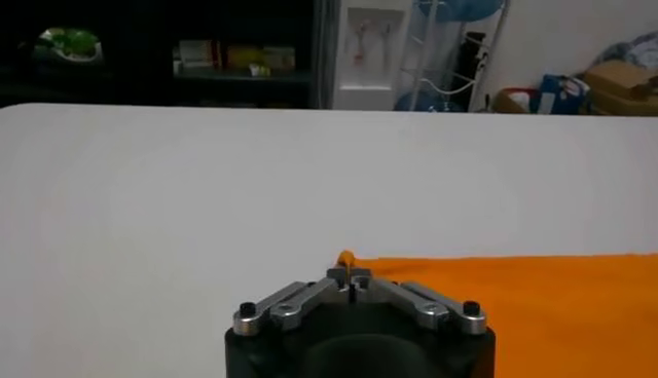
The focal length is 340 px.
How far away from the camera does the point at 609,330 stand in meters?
0.207

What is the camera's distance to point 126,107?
0.398 m

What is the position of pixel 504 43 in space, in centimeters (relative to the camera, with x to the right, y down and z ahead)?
(97.1, -83.7, 188.7)

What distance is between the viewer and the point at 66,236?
0.232m

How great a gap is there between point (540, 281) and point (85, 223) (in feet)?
1.073

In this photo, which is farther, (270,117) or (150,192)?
(270,117)

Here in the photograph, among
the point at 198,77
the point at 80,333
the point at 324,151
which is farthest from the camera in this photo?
the point at 198,77

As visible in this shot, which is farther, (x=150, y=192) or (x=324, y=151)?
(x=324, y=151)

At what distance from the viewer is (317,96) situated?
1604 mm

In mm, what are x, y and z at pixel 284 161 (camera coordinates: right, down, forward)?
(-47, -30, 333)

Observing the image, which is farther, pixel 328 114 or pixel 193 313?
pixel 328 114

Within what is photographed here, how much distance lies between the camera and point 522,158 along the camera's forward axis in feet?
1.255

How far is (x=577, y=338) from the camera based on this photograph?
0.661 feet

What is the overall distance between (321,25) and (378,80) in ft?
1.117

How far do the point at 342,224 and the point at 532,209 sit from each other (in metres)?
0.177

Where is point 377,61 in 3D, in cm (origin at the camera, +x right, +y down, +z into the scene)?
(19.8, -56.8, 146.1)

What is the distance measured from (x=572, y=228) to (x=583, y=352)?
0.415 ft

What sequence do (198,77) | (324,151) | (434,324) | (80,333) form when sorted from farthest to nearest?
1. (198,77)
2. (324,151)
3. (80,333)
4. (434,324)

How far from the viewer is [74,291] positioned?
199 mm

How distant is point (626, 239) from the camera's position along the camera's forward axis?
0.281 metres

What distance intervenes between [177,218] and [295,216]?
0.090 meters

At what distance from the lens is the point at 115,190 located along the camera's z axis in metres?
0.276

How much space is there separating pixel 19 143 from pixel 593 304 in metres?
0.496
